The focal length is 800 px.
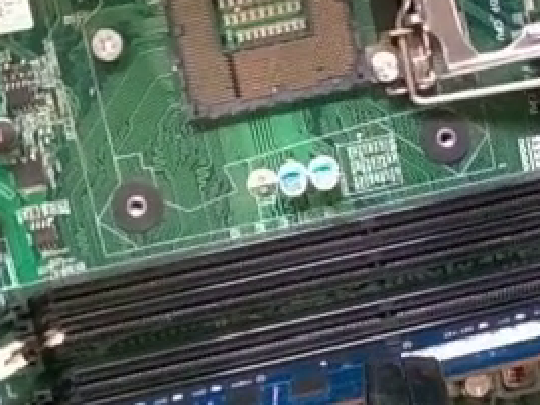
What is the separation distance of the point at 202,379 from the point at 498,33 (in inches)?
4.21

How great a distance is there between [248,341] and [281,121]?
0.169 ft

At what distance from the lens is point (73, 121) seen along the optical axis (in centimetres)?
18.8

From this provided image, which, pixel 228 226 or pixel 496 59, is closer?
pixel 496 59

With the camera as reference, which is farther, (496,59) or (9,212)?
(9,212)

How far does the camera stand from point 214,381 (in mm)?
188

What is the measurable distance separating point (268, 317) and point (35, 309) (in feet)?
0.172

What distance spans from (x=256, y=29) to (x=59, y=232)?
6.6cm

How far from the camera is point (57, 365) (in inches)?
7.47

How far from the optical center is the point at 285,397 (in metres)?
0.173

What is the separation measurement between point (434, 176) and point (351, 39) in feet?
0.125

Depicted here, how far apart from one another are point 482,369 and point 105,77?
0.106m

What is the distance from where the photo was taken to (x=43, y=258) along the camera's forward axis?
0.193 m

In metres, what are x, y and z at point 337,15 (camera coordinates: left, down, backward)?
(-0.016, -0.043, -0.180)

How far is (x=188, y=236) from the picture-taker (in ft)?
0.626

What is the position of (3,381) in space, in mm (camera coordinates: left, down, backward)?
(58, 39, -182)

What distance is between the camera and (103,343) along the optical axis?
0.189 metres

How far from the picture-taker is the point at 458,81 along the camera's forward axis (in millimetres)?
183

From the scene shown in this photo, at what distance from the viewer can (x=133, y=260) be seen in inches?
7.54

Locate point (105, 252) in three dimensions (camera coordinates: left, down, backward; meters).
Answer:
(0.038, 0.012, -0.192)
